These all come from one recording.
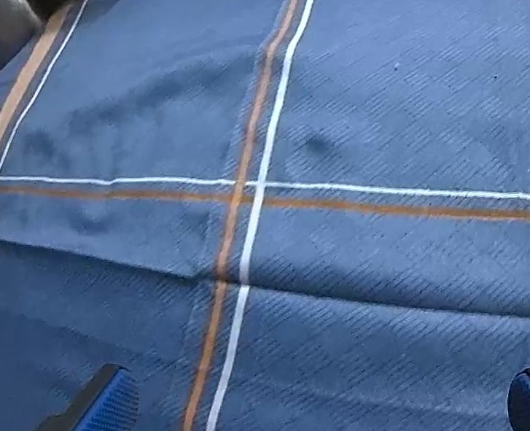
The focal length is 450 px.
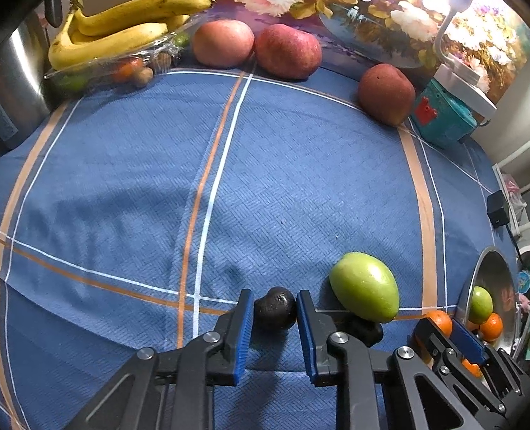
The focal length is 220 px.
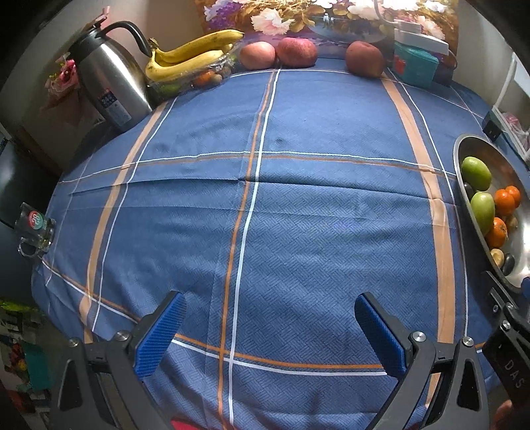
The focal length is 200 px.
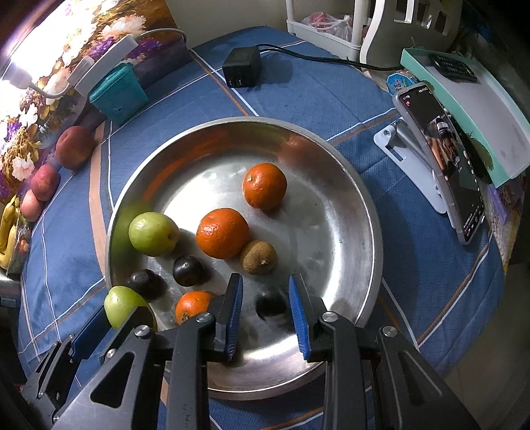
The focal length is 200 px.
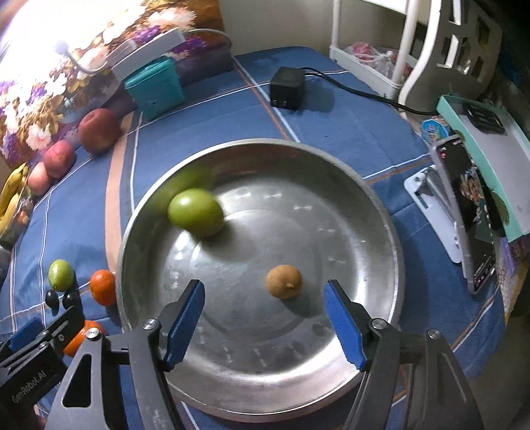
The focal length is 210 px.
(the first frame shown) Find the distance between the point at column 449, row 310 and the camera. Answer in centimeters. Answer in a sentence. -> Its depth is about 13.6 centimeters.
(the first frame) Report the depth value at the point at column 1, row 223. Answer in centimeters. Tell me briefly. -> About 24.2 centimeters from the camera.
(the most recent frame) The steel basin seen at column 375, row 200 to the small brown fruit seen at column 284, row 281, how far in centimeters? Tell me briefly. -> About 9.8 centimeters apart.
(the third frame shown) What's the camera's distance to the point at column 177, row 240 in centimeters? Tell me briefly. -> Somewhere near 19.8 centimeters.
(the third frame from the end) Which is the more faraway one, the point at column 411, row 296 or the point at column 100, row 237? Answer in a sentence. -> It's the point at column 100, row 237.
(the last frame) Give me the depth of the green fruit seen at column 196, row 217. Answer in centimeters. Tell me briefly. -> Close to 15.9 centimeters.
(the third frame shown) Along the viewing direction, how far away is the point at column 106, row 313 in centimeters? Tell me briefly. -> 18.0 centimeters, roughly.
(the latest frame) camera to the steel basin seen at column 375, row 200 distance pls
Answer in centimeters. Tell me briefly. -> Approximately 15.2 centimeters.
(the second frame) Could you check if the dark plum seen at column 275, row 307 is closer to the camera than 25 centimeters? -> Yes.
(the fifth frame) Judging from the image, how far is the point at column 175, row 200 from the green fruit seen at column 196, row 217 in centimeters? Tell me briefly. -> Just about 2.7 centimeters.
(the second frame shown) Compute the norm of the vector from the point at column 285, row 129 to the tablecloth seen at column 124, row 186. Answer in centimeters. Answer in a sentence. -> It comes to 14.3 centimeters.
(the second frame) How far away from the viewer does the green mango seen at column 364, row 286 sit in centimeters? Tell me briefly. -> Maybe 11.4 centimeters.
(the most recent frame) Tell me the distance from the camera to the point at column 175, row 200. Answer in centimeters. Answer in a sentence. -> The depth is 16.5 centimeters.
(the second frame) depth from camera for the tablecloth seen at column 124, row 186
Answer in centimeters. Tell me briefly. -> 14.1 centimeters, roughly.
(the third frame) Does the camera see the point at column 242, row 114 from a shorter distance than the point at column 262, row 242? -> No.
